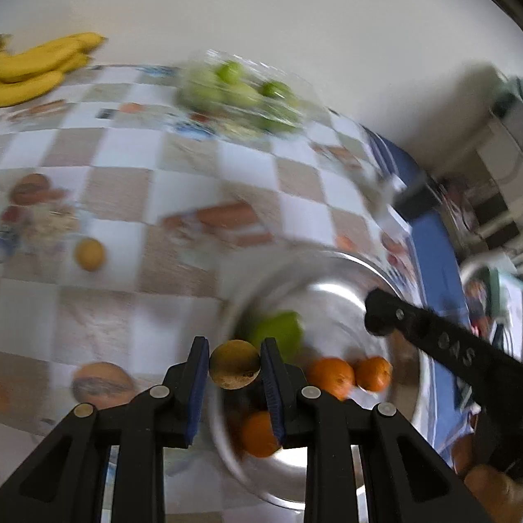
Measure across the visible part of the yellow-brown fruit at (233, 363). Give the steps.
Real size ≈ 2.6 cm
Endpoints: (232, 339), (236, 389)
Apparent size = √((236 − 232)² + (389 − 339)²) = 50 px
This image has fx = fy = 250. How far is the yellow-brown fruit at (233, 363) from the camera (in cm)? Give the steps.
Depth = focal length × real size ÷ apparent size = 250 × 2.6 ÷ 50 = 13.0 cm
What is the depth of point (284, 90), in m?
0.301
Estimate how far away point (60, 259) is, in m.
0.175
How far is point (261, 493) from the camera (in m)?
0.129
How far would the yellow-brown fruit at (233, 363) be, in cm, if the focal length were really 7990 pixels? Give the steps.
Depth = focal length × real size ÷ apparent size = 7990 × 2.6 ÷ 50 = 415.5 cm
